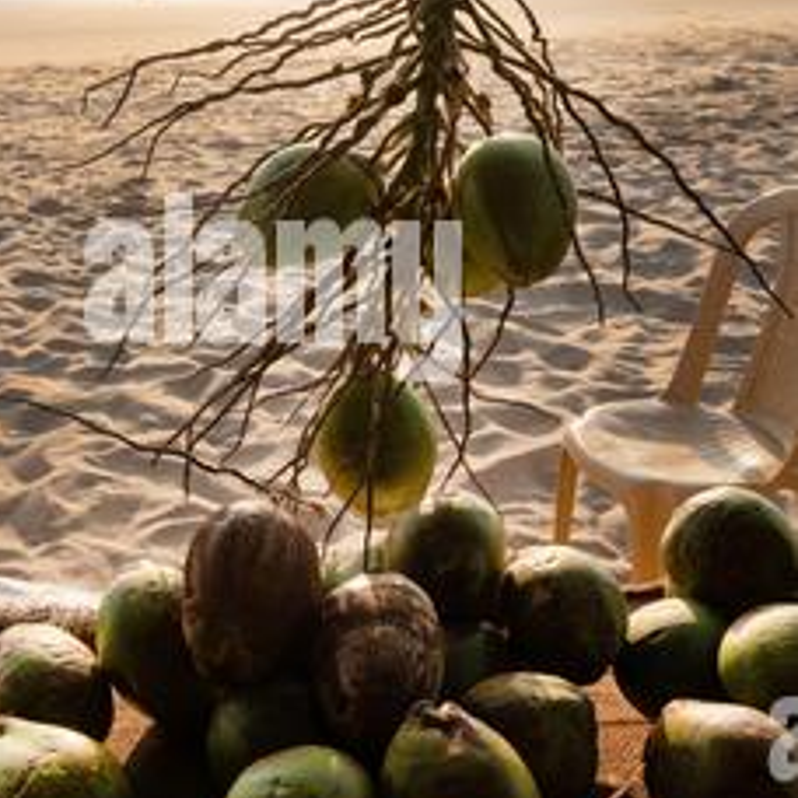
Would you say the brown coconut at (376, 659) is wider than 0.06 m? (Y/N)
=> Y.
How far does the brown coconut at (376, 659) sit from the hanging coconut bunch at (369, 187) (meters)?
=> 0.45 m.
